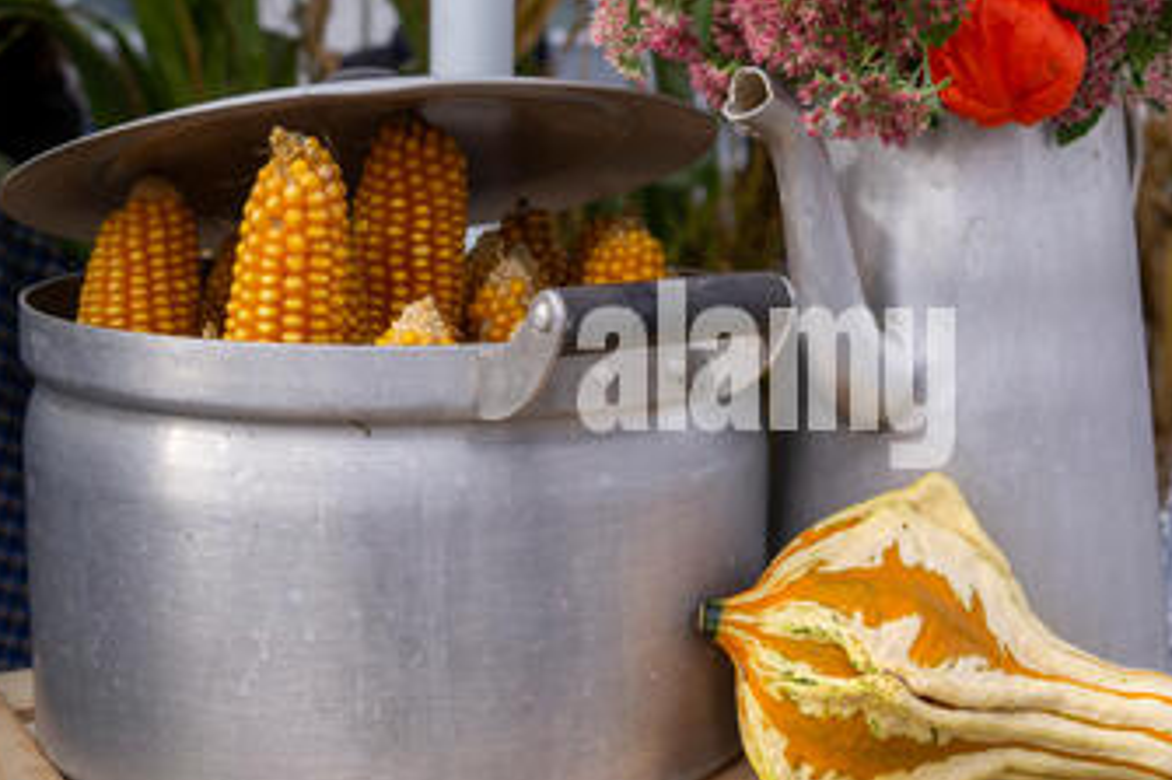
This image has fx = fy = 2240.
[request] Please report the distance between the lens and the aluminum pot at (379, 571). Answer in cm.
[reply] 71.6 cm
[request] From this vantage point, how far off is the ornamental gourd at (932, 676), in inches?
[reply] 29.5 in
